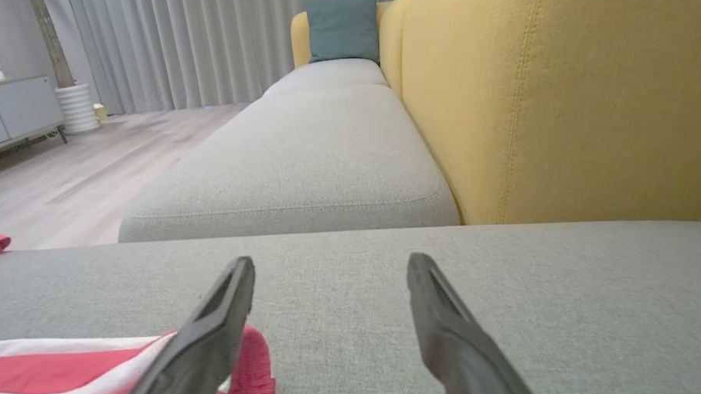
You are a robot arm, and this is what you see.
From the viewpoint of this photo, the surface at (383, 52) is 2.29 m away.
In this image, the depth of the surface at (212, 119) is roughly 3.11 m.
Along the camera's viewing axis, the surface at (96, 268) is 0.36 m out.
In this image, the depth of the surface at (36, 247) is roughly 1.23 m.
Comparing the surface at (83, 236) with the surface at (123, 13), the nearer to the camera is the surface at (83, 236).
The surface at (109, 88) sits 3.65 m from the camera.
